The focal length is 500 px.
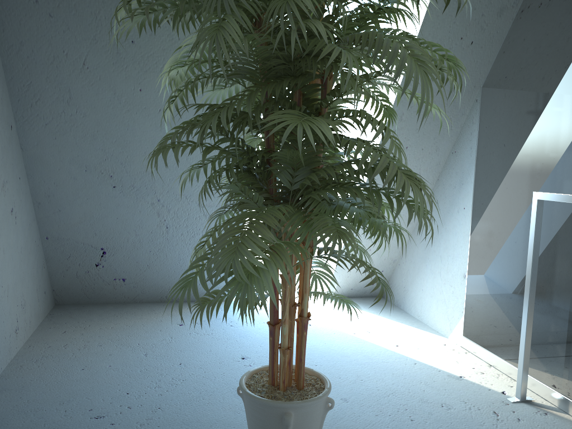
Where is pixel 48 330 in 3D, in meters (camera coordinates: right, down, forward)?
(-1.27, 0.62, 2.64)

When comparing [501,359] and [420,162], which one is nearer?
[501,359]

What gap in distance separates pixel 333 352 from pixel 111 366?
1057 mm

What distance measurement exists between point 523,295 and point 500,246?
26 centimetres

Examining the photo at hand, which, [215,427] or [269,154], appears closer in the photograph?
[269,154]

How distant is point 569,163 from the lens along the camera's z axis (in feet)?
6.43

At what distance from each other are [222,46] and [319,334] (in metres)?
2.01

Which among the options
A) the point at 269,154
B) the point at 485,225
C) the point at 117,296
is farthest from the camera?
the point at 117,296

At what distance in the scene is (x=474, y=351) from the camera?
2.53m

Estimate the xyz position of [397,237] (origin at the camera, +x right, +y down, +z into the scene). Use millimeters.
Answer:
(282, 58, 1248)

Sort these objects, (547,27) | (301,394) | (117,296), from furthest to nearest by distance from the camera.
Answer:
1. (117,296)
2. (547,27)
3. (301,394)

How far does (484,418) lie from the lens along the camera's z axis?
1.88 m

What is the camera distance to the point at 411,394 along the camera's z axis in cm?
206

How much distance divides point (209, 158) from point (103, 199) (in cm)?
133

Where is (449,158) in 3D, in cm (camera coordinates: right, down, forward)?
(92, -32, 280)

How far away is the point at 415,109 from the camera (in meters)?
2.55

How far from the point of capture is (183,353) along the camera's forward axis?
2.40 m

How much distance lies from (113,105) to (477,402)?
2030mm

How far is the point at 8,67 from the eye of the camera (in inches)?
81.6

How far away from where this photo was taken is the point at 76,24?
2.00 m

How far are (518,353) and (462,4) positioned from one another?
158cm

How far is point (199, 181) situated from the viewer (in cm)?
264

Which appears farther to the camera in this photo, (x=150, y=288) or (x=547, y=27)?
(x=150, y=288)
